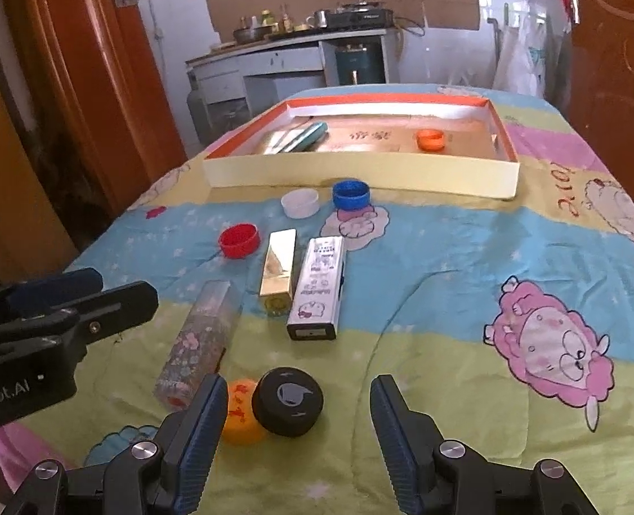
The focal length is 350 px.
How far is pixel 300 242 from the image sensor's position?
0.810ft

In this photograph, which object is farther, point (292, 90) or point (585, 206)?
point (292, 90)

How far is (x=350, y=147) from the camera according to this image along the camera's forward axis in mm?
367

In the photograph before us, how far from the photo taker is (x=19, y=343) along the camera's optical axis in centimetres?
7.2

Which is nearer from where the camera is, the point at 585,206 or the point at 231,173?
the point at 585,206

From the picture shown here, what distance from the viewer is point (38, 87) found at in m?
0.264

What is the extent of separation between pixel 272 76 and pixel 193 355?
2.159 metres

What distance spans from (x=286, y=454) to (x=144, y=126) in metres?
0.405

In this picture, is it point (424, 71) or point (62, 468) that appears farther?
point (424, 71)

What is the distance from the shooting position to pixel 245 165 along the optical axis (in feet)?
1.062

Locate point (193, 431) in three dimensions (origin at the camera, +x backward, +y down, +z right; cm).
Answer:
(-7.9, 4.5, -3.2)

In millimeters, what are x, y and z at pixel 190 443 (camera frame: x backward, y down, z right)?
(-74, 46, -32)

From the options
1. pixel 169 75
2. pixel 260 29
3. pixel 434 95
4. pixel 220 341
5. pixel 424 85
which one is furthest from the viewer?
pixel 169 75

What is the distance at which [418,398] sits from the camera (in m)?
0.141

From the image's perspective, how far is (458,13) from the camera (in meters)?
1.572

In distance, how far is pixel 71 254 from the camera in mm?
311

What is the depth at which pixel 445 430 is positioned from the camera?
126 millimetres

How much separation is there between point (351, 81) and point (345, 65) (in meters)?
0.099

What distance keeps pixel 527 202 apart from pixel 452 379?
17.9cm

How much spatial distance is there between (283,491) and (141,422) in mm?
86

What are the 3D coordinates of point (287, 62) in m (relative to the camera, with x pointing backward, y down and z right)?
(-1.662, -1.060, -0.146)

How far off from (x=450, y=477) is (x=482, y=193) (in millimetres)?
245

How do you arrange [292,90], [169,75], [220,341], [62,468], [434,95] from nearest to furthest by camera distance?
[62,468]
[220,341]
[434,95]
[292,90]
[169,75]
